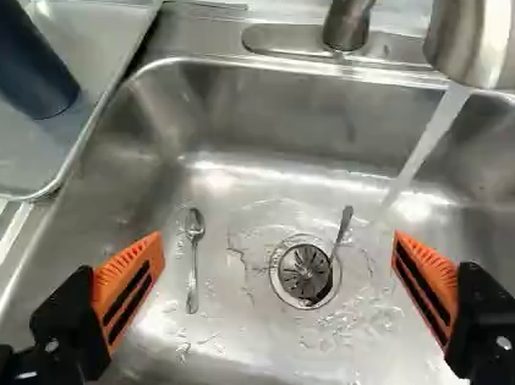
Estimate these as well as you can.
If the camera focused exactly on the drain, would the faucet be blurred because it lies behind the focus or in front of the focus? in front of the focus
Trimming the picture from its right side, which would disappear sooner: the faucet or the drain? the faucet
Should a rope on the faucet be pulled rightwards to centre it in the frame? no
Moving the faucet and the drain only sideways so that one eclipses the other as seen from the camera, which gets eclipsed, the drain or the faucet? the drain
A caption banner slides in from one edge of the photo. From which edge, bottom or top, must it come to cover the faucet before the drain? top
